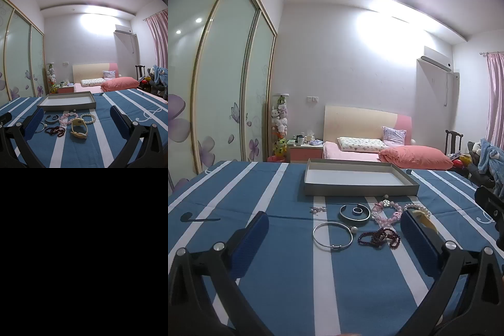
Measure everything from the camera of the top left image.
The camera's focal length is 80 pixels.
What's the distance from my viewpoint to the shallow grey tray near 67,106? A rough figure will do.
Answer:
~15 in
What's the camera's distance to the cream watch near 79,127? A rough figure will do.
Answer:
~10 in
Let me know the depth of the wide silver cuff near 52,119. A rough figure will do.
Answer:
~12 in
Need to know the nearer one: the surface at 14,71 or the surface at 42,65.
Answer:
The surface at 14,71
